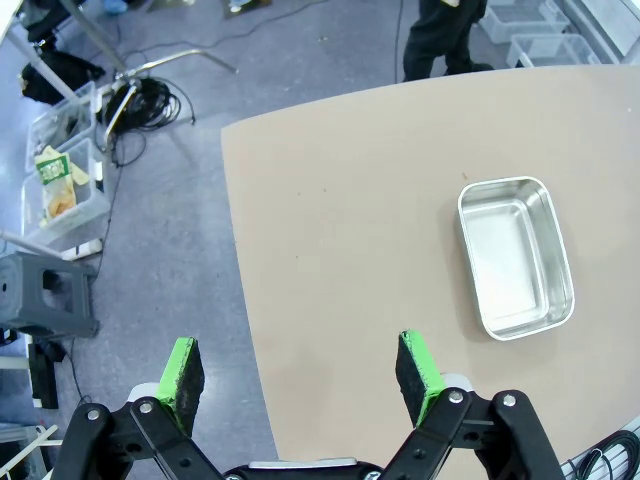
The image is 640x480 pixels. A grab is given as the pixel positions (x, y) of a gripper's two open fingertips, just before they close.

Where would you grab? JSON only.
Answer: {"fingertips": [[497, 171], [509, 208]]}

